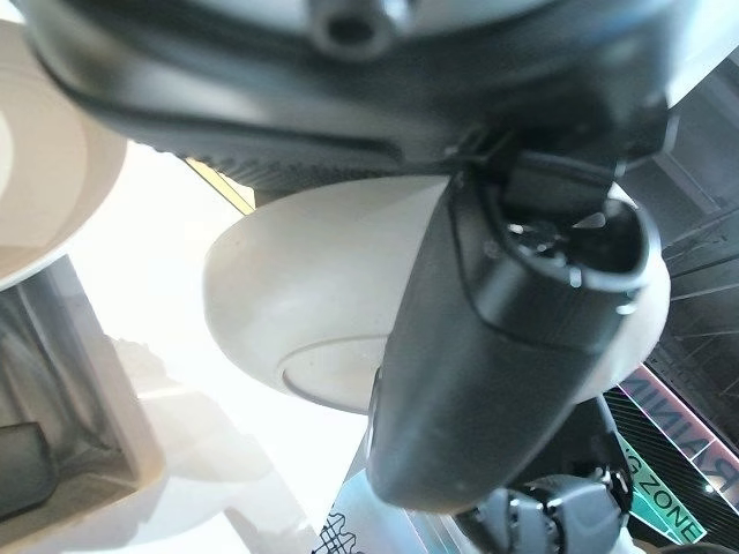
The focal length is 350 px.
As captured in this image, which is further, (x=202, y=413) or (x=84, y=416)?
(x=202, y=413)

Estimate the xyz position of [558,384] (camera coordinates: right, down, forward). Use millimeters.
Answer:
(27, 14, 54)

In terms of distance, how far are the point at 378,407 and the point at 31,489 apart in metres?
0.16

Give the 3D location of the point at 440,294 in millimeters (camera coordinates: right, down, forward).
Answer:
(9, 1, 55)

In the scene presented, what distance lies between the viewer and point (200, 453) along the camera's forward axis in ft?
0.78

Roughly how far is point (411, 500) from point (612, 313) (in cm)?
5.8

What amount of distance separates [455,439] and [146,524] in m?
0.19

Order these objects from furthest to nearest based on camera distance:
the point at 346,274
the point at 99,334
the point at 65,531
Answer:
the point at 99,334 > the point at 65,531 > the point at 346,274

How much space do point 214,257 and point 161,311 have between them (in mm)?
252

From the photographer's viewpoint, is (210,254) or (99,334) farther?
(99,334)

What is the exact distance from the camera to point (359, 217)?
0.07 m

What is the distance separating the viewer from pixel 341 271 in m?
0.08

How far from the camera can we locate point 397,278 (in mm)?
75

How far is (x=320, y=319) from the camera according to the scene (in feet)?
0.27

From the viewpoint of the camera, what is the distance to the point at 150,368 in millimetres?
242

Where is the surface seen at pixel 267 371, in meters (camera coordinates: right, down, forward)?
(-0.034, 0.023, 0.100)

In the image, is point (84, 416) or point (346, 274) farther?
point (84, 416)

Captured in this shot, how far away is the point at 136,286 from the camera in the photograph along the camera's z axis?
11.07 inches

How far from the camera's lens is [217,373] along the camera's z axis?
312mm

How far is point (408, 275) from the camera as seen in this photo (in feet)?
0.24

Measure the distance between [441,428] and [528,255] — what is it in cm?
3.6

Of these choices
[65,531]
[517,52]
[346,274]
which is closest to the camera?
[517,52]
